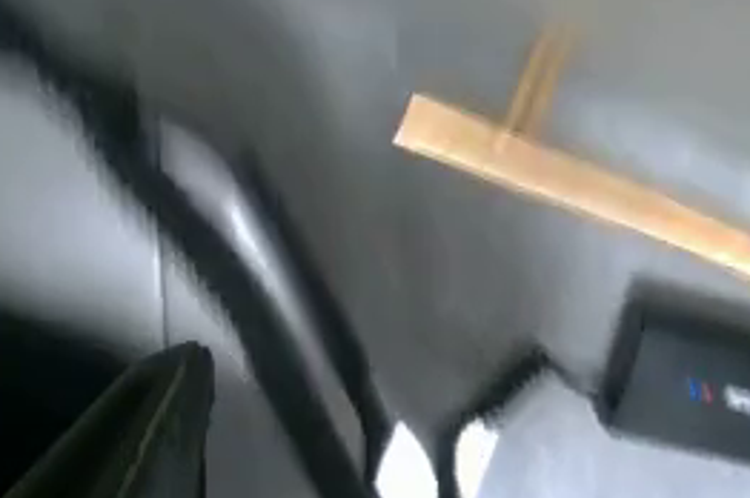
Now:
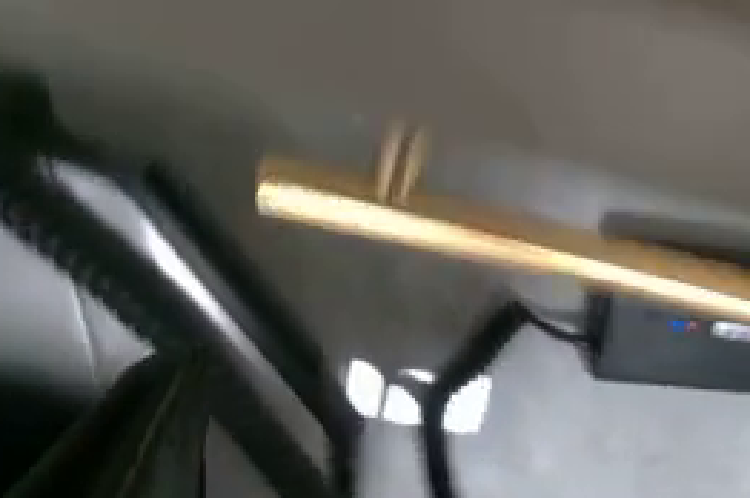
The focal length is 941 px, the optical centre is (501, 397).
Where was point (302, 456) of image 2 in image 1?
[338, 445]
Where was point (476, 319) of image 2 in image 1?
[499, 364]
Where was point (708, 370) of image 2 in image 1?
[717, 437]
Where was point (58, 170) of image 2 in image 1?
[169, 135]
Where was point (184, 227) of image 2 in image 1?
[268, 215]
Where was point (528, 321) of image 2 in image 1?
[549, 369]
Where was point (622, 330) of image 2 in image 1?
[642, 384]
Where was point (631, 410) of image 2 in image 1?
[638, 470]
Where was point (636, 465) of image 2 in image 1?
out of view
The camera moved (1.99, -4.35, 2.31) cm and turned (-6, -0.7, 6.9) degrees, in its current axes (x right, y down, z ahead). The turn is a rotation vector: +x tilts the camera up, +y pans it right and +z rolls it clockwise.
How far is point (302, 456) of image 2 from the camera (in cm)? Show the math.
In image 1: (338, 445)
Lens distortion: small
Without the rotation = (338, 445) rotated by (6, 0.7, -6.9) degrees = (351, 365)
Parallax in y = 365 - 456 = -91 px
Pixels from centre = 365 - 397 = -32 px
Depth = (focal length * move down - pixels from centre * move ahead) / parallax = (941 * (-4.35) - (-32) * 2.31) / (-91) = (-4093.35 - (-73.92)) / (-91) = -4019.43 / (-91) = 44.2 cm
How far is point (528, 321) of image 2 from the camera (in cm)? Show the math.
In image 1: (549, 369)
Lens distortion: small
Without the rotation = (549, 369) rotated by (6, 0.7, -6.9) degrees = (551, 264)
Parallax in y = 264 - 321 = -57 px
Pixels from centre = 264 - 397 = -133 px
Depth = (focal length * move down - pixels from centre * move ahead) / parallax = (941 * (-4.35) - (-133) * 2.31) / (-57) = (-4093.35 - (-307.23)) / (-57) = -3786.12 / (-57) = 66.4 cm
